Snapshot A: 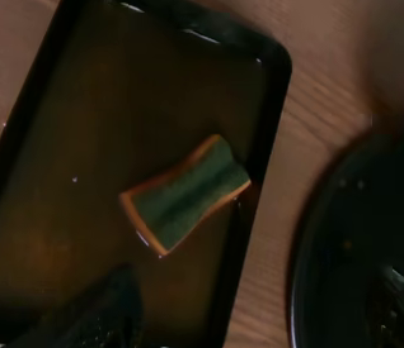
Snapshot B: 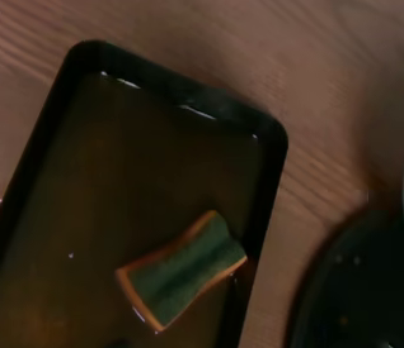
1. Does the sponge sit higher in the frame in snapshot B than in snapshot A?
no
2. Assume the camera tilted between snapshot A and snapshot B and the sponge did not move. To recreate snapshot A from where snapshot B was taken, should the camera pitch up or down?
down
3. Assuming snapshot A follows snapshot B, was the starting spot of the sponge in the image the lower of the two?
yes
